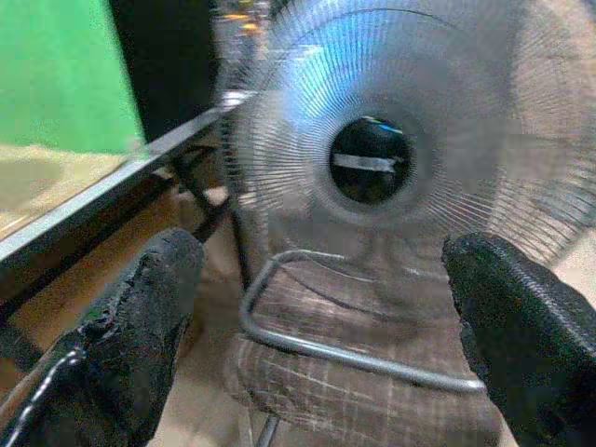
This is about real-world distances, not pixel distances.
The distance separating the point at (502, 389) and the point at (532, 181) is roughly 34.5 cm.
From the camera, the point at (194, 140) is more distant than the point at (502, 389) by 45.3 cm.
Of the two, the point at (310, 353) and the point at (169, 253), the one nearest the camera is the point at (169, 253).
